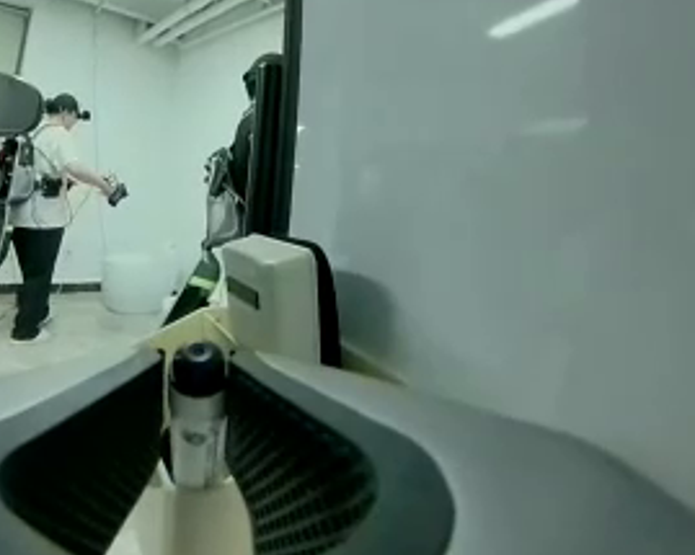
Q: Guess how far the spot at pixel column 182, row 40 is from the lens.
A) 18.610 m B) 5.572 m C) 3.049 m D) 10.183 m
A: C) 3.049 m
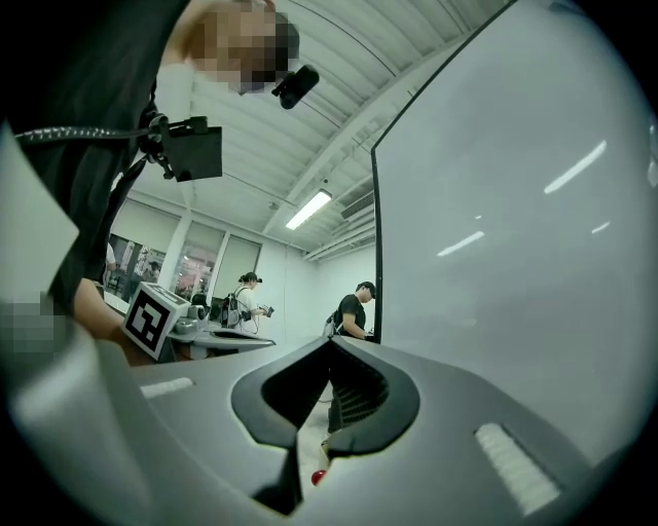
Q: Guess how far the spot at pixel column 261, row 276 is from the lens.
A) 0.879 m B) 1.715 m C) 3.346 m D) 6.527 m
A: C) 3.346 m
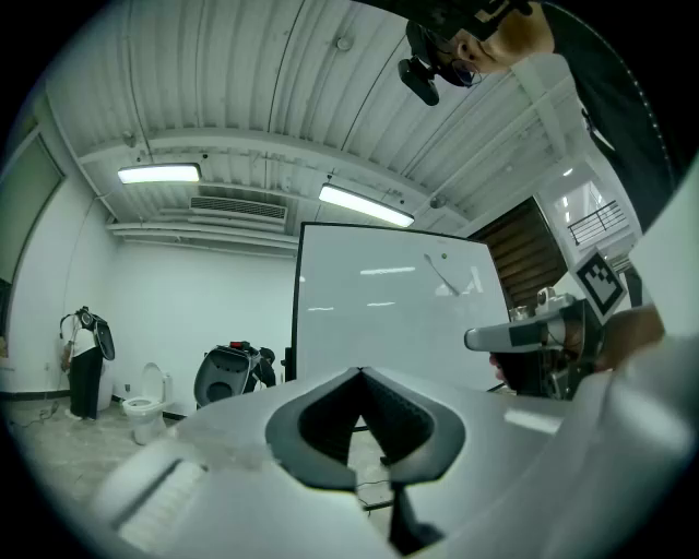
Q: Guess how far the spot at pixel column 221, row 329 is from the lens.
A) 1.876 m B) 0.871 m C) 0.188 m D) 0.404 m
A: A) 1.876 m
